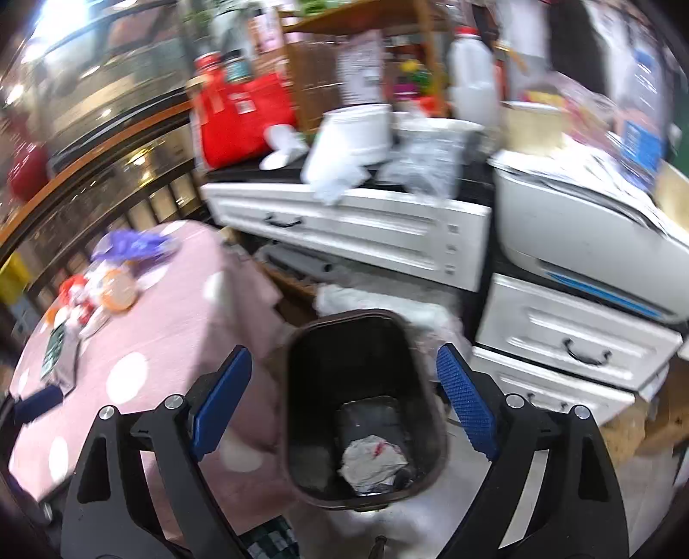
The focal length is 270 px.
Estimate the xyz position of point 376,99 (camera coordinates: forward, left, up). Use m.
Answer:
(0.468, -0.064, 0.382)

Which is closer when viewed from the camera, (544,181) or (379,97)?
(544,181)

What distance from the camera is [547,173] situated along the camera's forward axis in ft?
0.675

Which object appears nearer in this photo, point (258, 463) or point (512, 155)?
point (258, 463)

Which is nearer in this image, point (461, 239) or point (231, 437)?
point (231, 437)

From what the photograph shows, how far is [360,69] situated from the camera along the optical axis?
446mm

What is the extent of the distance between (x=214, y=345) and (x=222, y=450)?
0.349 ft

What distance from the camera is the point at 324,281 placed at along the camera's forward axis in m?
0.698

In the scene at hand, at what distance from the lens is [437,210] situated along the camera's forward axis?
0.335 metres

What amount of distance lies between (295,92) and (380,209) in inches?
19.27

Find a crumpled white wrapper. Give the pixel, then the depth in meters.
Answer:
(372,462), 0.425 meters

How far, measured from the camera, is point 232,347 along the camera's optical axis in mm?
262

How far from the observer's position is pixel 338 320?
1.438 feet

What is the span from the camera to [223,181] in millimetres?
656

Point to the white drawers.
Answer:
(572,339)

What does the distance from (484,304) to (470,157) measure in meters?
0.247

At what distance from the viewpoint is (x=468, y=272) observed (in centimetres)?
37.0

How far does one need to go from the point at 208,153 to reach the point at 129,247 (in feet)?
1.310

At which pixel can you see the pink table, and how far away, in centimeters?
(172,344), 22.5 centimeters

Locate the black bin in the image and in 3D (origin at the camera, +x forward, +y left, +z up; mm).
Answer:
(366, 413), at (563, -48, -314)

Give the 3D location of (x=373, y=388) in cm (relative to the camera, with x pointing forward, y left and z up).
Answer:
(56.5, -6.1, -25.0)
